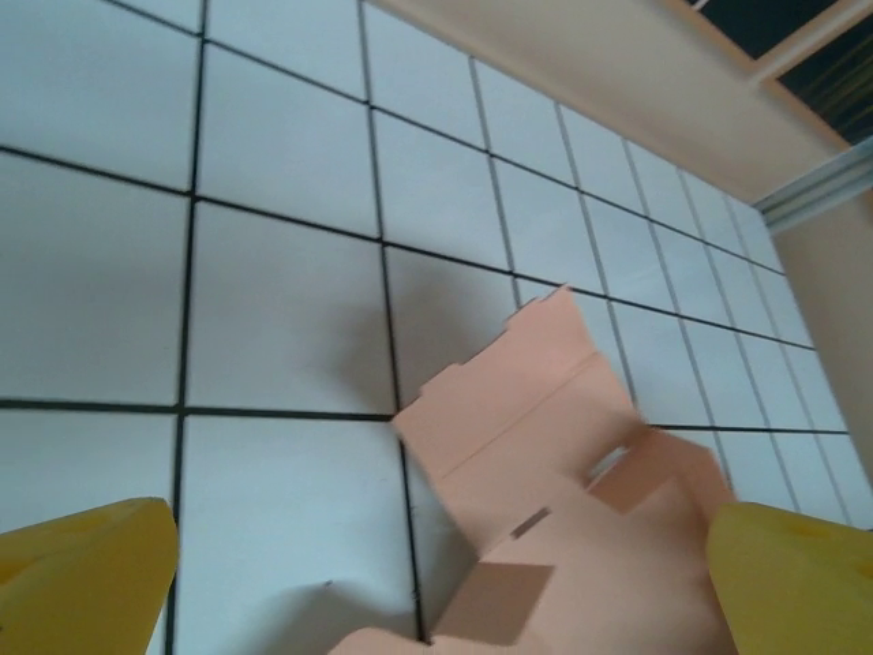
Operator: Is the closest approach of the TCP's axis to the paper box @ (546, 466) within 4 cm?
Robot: No.
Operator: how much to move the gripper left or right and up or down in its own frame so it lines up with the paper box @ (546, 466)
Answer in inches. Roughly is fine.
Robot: Right 2 in, down 4 in.
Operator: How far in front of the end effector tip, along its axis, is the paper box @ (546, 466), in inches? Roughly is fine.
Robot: 5 in.
